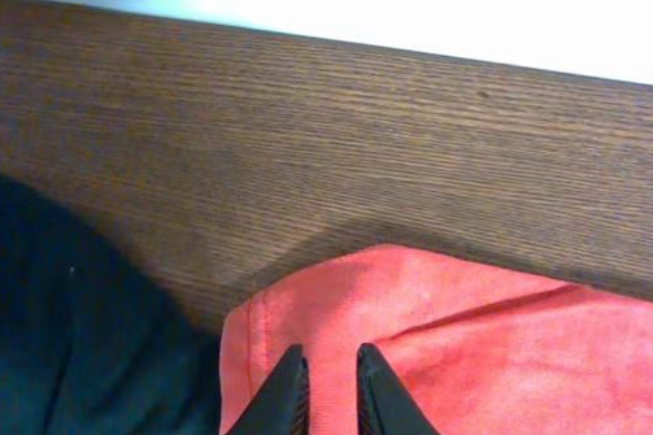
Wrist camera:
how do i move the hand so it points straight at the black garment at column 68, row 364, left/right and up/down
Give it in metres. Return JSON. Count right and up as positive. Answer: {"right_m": -0.082, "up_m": -0.026}
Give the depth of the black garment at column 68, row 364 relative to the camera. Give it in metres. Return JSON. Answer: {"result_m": 0.129}
